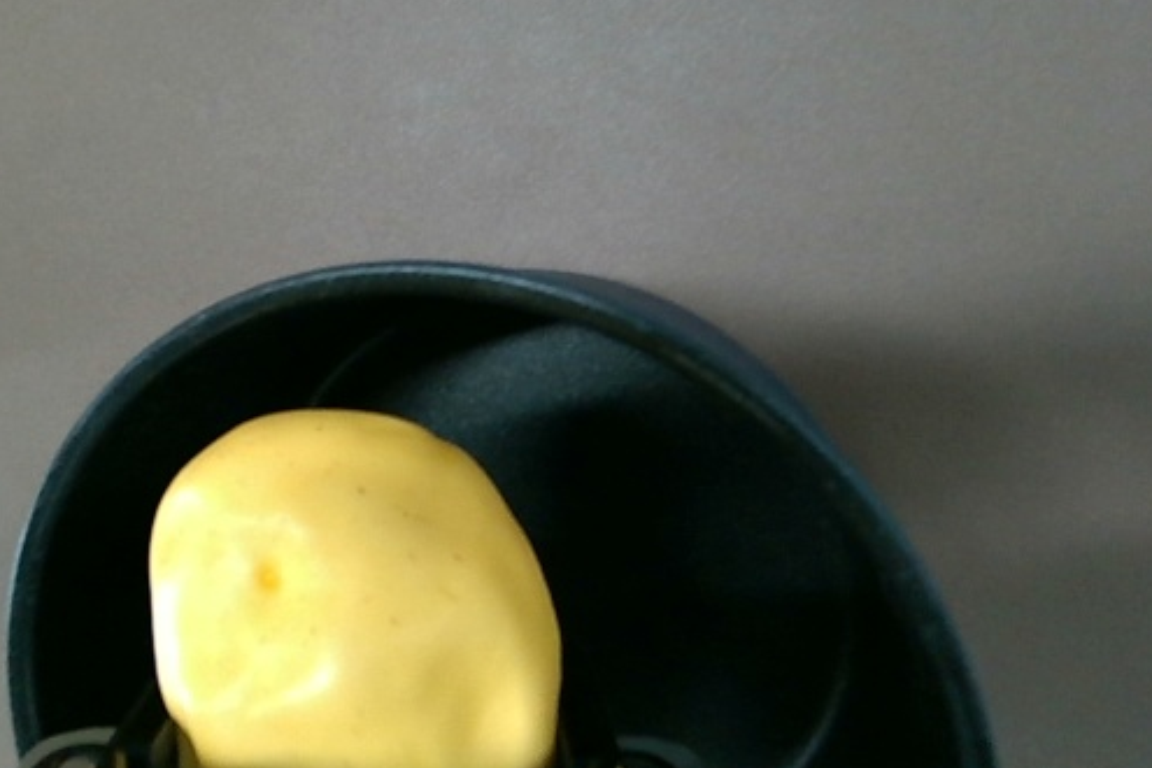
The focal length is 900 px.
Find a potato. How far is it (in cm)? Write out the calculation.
Pixel: (354, 657)
Edge pixels: (157, 662), (562, 662)
Span in pixels = 562 - 157 = 405 px
Physical span ≈ 5.5 cm
Distance = focal length · physical span / span in pixels = 900 · 5.5 / 405 = 12.2 cm
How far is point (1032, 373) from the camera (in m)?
0.187
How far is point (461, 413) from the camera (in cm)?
22.2
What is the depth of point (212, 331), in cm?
15.4
